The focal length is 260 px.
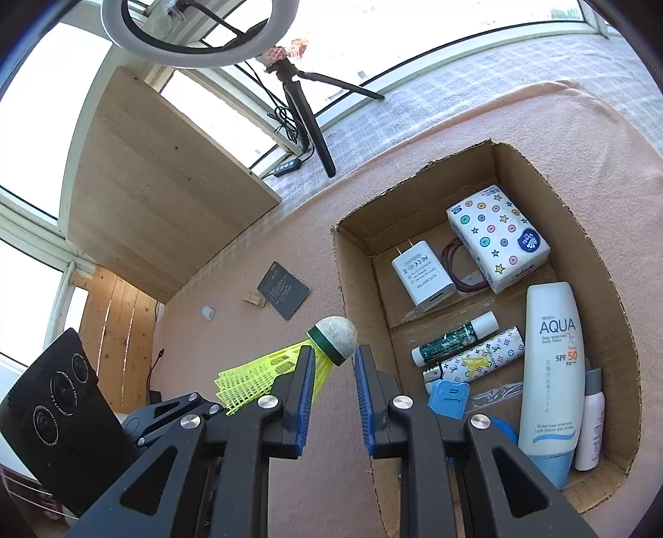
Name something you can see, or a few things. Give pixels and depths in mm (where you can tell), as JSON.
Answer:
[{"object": "sunscreen tube", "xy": [551, 368]}, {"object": "tissue pack", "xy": [497, 236], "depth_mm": 152}, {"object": "small white cap", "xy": [207, 311], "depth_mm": 440}, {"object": "box", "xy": [356, 290], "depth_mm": 206}, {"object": "white charger", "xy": [423, 275], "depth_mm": 190}, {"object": "wooden board", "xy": [166, 199], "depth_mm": 396}]

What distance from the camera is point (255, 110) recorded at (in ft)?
1.16

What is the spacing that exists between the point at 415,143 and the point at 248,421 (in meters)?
0.34

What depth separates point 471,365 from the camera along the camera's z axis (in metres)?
0.16

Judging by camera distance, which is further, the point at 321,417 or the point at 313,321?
the point at 313,321

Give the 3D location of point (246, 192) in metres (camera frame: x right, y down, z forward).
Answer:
(-0.150, -0.164, 0.404)

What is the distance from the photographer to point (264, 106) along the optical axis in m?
0.36

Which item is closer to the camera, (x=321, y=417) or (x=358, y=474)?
(x=358, y=474)

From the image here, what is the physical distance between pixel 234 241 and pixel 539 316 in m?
0.51

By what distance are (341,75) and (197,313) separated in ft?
1.86

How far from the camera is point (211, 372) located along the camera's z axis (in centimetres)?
39.0

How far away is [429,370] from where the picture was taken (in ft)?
0.59

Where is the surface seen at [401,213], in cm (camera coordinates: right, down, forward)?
(6.1, -6.6, 21.5)

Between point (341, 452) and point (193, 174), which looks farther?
point (193, 174)

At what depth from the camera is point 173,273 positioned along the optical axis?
1.871 ft

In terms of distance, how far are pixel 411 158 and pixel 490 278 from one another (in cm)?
19.4

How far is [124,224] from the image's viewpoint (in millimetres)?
427

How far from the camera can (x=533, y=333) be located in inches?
4.98
